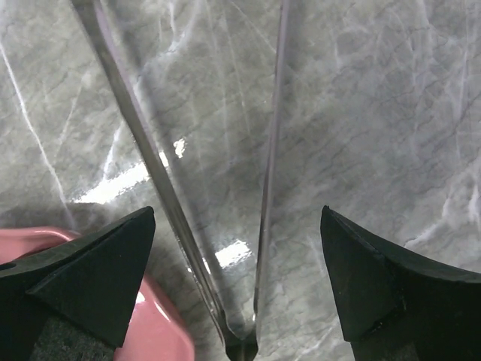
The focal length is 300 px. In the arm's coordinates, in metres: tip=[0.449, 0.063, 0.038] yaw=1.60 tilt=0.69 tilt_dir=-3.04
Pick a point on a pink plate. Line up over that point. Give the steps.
Pink plate: pixel (158, 336)
Spot straight below the gripper: (240, 202)
Offset right in the picture ≈ -0.050 m
Offset up in the picture ≈ -0.085 m
Picture right, in the arm's axes = (cos(yaw), sin(yaw)) = (cos(1.60), sin(1.60)) = (-0.029, 1.000)
Picture up, in the arm's axes = (-sin(yaw), cos(yaw)) = (-1.000, -0.029)
Move = offset right × picture right + offset up × picture up = -0.050 × (-0.029, 1.000) + (-0.085) × (-1.000, -0.029) = (0.086, -0.048) m
Goal = tip + move = (0.449, 0.063) + (0.086, -0.048) = (0.535, 0.015) m
Distance to move = √(0.086² + (-0.048)²) = 0.098 m
Lined up to begin with (within 0.02 m)? 0.098 ≥ 0.02, so no
